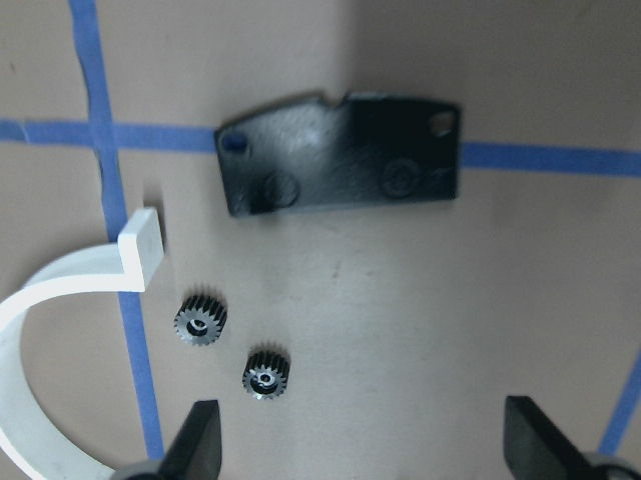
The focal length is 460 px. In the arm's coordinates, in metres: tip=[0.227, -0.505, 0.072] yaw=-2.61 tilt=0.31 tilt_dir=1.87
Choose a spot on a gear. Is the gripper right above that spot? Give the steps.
Gear: at (201, 317)
Spot straight below the gripper: (359, 295)
Offset right in the image ≈ -0.079 m
Offset up in the image ≈ -0.009 m
Image right, in the arm's axes = (cos(yaw), sin(yaw)) = (cos(-2.61), sin(-2.61)) = (-0.862, -0.507)
Image up, in the arm's axes = (-sin(yaw), cos(yaw)) = (0.507, -0.862)
Move = offset right × image right + offset up × image up = -0.079 × (-0.862, -0.507) + (-0.009) × (0.507, -0.862) = (0.064, 0.048) m
New position = tip + move = (0.227, -0.505) + (0.064, 0.048) = (0.291, -0.457) m
Length of the move = √(0.064² + 0.048²) = 0.080 m
Lined up (within 0.02 m)? 0.080 ≥ 0.02, so no
